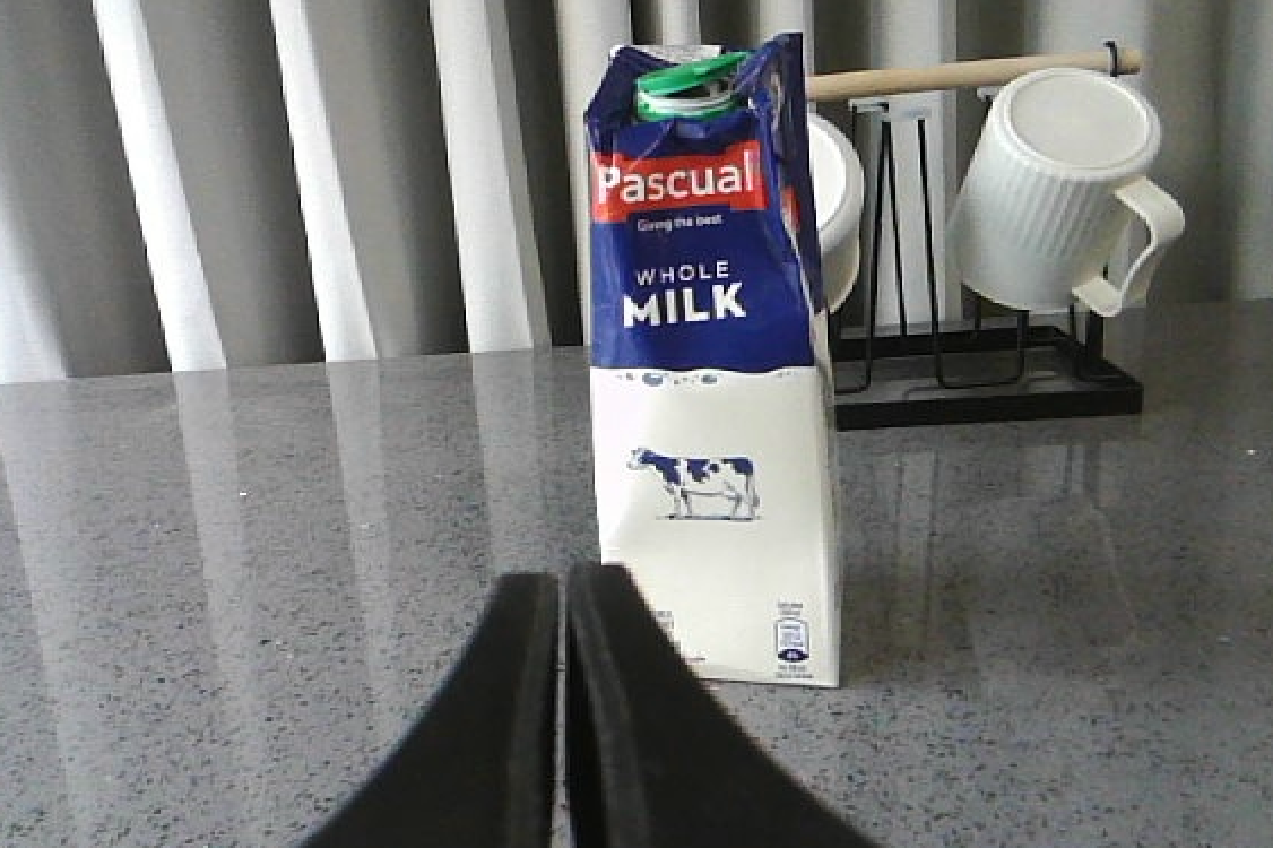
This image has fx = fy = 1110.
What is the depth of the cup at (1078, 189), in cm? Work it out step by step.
Actual size ≈ 11.7 cm
Edges: (1036, 308), (1117, 83)
Apparent size = √((1117 - 1036)² + (308 - 83)²) = 239 px
Distance from the camera = focal length × actual size / apparent size = 1110 × 11.7 / 239 = 54.3 cm
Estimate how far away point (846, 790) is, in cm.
30.9
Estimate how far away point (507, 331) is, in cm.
80.9
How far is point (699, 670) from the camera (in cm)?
35.8
